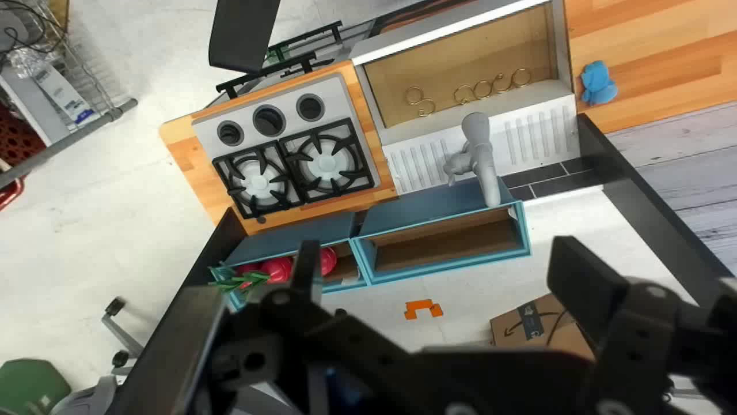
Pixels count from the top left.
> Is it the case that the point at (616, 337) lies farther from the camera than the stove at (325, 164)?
No
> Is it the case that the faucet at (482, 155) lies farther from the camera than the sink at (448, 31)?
No
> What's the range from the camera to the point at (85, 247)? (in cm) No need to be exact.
About 201 centimetres
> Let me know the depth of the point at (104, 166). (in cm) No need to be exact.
About 176 centimetres
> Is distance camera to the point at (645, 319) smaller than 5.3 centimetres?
No
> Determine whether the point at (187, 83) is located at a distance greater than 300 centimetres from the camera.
No
